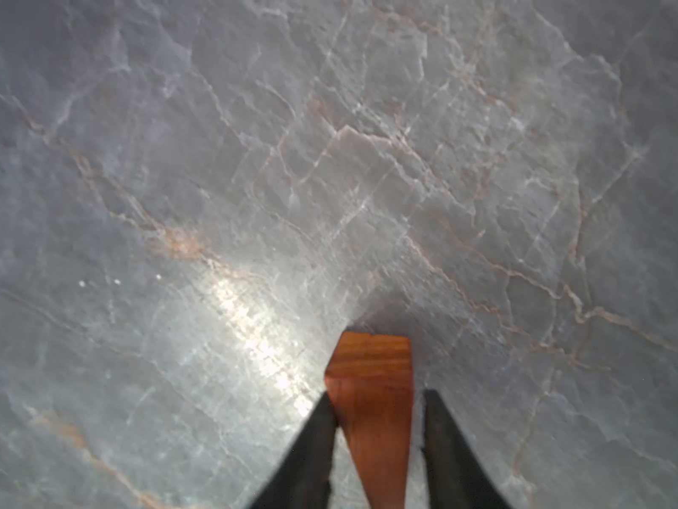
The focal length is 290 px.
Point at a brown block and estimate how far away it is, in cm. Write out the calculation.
Position in the image: (370, 375)
Edges: (337, 419), (410, 421)
Span in the image = √((410 − 337)² + (421 − 419)²) = 73 px
True span ≈ 2.1 cm
Depth = focal length × true span ÷ span in the image = 290 × 2.1 ÷ 73 = 8.3 cm
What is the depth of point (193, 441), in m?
0.118
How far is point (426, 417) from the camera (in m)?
0.086
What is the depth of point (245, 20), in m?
0.095
